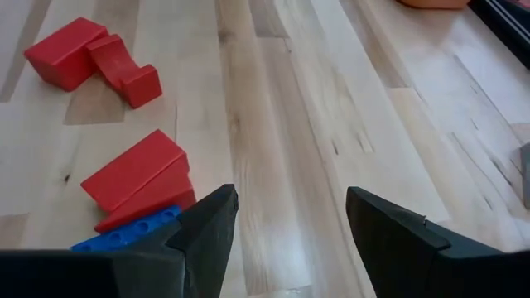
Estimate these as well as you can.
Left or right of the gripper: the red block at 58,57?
Left.
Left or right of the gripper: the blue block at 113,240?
Left.
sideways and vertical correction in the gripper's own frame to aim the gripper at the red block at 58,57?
18.1 centimetres left, 5.1 centimetres up.
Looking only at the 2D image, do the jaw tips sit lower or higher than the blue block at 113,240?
Higher.
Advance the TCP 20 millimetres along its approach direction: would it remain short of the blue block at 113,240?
Yes.
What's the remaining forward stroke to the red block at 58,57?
About 13.3 centimetres.
